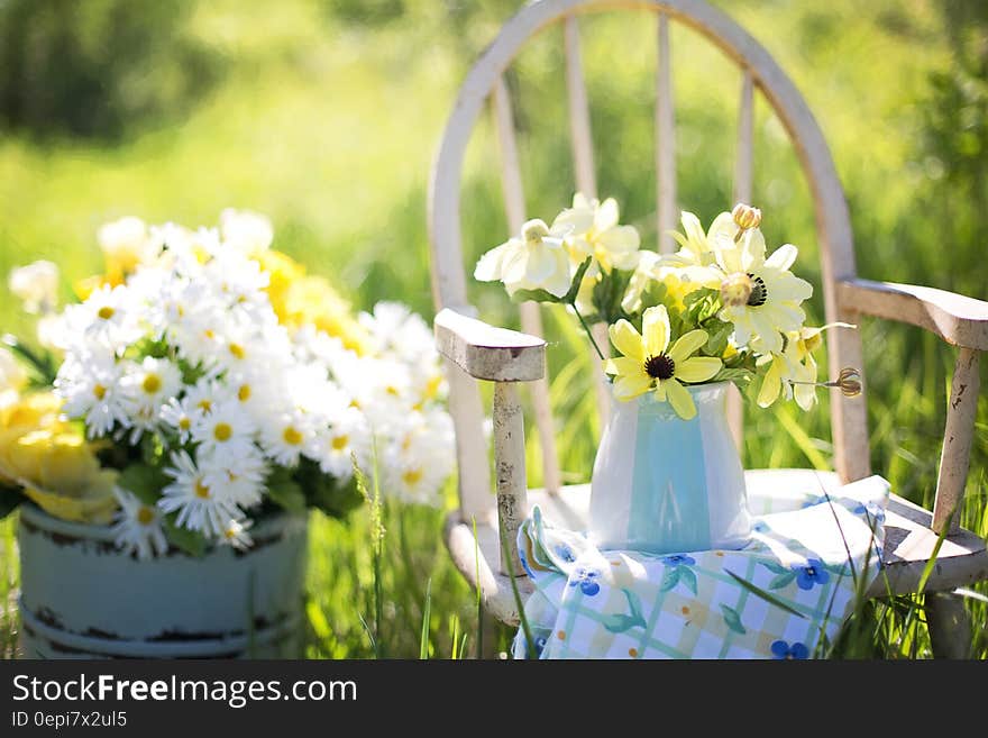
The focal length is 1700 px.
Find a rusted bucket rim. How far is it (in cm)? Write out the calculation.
Location: (107, 531)
Edges: (21, 518), (304, 525)
Size in pixels = √((304 - 21)² + (525 - 518)²) = 283 px
True size ≈ 23.4 cm
Distance from the camera = focal length × true size / size in pixels = 1700 × 23.4 / 283 = 140.6 cm
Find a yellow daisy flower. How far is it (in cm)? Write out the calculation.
Location: (659, 362)
Edges: (610, 335), (705, 381)
Size in pixels = √((705 - 610)² + (381 - 335)²) = 106 px
True size ≈ 7.2 cm
Distance from the camera = focal length × true size / size in pixels = 1700 × 7.2 / 106 = 115.5 cm
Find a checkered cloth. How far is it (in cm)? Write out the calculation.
Location: (707, 584)
Edges: (525, 615), (879, 554)
Size in pixels = √((879 - 525)² + (615 - 554)²) = 359 px
True size ≈ 24.8 cm
Distance from the camera = focal length × true size / size in pixels = 1700 × 24.8 / 359 = 117.4 cm
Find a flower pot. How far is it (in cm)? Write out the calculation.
Location: (158, 594)
Edges: (21, 592), (300, 597)
Size in pixels = √((300 - 21)² + (597 - 592)²) = 279 px
True size ≈ 22.9 cm
Distance from the camera = focal length × true size / size in pixels = 1700 × 22.9 / 279 = 139.5 cm
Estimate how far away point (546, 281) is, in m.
1.176
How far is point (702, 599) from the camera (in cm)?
116.2
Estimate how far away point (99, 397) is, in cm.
133.1
